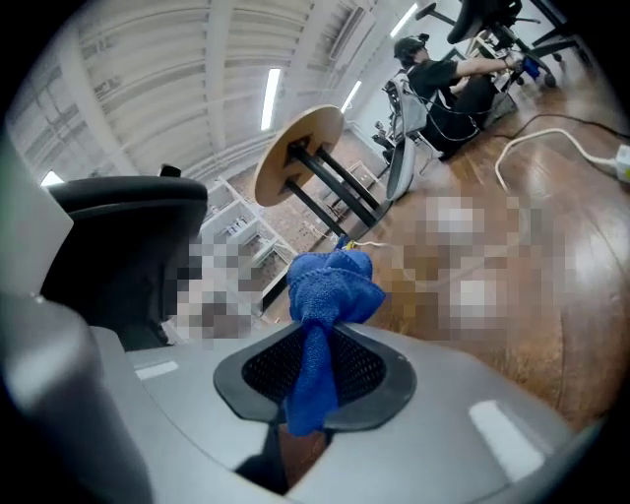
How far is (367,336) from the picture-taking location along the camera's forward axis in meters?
0.075

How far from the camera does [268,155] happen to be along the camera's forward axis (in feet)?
2.339

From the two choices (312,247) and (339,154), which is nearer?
(312,247)

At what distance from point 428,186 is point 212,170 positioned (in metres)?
3.397

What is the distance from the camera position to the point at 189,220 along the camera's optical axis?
0.240m

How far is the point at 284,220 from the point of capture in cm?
296.4

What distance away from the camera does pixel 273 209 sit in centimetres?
293.6

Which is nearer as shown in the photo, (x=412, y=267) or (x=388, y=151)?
(x=412, y=267)

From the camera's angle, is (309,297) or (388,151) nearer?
(309,297)

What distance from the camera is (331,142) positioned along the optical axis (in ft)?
3.857

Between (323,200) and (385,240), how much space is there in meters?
2.771

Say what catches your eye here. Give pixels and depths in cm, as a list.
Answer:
- blue cloth (331, 284): 10.4 cm

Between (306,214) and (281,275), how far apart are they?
1.609 meters

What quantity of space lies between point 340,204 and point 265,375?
3.530 m

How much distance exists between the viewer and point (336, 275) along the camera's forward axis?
0.359 feet

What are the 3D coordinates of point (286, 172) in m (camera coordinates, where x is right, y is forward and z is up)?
(-0.228, 1.051, 0.571)

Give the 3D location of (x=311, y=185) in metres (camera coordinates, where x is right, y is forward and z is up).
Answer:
(-0.128, 3.396, 1.486)

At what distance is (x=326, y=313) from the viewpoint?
0.098 m
